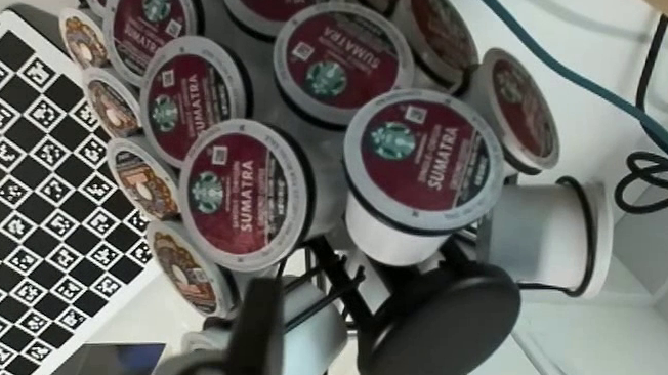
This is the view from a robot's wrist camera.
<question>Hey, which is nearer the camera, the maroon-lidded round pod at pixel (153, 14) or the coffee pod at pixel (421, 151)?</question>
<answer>The coffee pod is closer.</answer>
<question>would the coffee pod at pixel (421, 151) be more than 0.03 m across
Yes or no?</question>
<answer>Yes.</answer>
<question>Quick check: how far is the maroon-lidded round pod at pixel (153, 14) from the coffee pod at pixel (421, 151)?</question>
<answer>Around 5.9 in, point to point.</answer>
